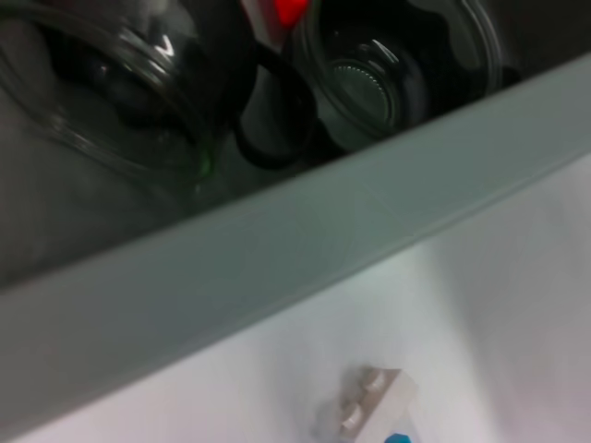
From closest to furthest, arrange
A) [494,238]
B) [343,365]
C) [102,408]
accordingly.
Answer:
1. [102,408]
2. [343,365]
3. [494,238]

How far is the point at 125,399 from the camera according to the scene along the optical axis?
186mm

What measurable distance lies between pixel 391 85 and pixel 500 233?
0.267 feet

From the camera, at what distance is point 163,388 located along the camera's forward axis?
19.0 centimetres

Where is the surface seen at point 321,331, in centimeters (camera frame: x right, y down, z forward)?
(1.2, 4.0, 21.2)

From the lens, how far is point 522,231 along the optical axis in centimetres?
25.3

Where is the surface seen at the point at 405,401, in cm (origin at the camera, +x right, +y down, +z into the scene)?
(4.1, 6.3, 20.1)

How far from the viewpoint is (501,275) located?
24.4cm

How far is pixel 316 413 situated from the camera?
0.670 ft

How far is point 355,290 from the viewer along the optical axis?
0.22 m

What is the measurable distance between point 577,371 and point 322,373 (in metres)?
0.12

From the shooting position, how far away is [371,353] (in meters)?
0.22

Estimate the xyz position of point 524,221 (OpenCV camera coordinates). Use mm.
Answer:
(106, -2, 255)

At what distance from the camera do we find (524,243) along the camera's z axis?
0.826 feet

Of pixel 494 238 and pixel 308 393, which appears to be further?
pixel 494 238

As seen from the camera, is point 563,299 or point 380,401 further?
point 563,299

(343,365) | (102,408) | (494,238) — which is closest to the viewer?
(102,408)

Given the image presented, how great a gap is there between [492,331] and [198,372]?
0.403 ft

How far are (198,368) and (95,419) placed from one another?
0.04 metres

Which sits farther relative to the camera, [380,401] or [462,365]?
[462,365]

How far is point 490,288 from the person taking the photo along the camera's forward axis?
0.24 meters

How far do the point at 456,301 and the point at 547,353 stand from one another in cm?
4.7
